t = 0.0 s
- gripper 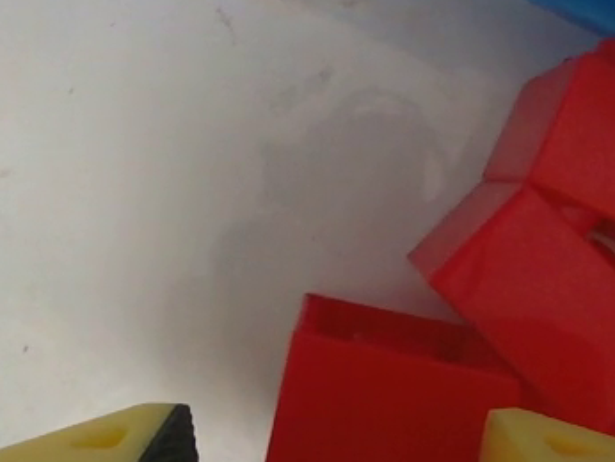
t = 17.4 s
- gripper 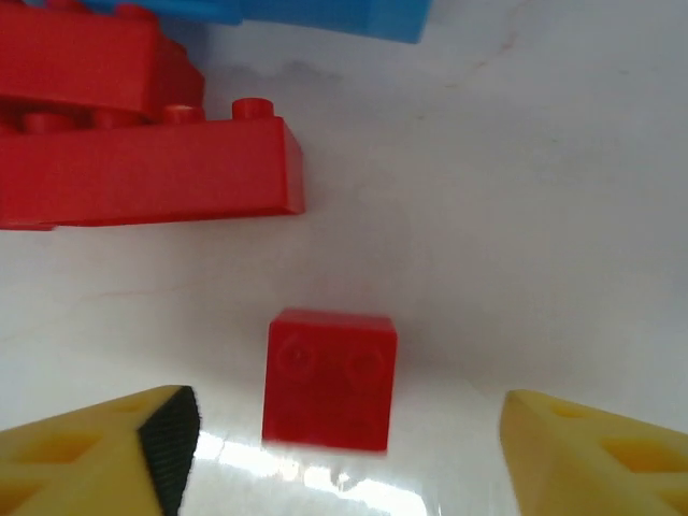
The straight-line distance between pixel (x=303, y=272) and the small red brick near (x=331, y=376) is 3.3 centimeters.
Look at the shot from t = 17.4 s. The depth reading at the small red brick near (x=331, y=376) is 10.1 centimeters.
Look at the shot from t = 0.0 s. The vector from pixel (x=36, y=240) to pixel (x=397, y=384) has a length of 7.2 centimeters.
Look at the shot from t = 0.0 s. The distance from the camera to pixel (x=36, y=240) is 12.8 centimeters.
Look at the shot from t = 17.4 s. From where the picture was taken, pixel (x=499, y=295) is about 12.0 centimeters away.
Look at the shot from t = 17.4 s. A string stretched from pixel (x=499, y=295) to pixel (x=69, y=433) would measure 10.5 centimeters.
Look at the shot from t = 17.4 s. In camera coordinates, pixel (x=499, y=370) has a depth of 12.1 centimeters.
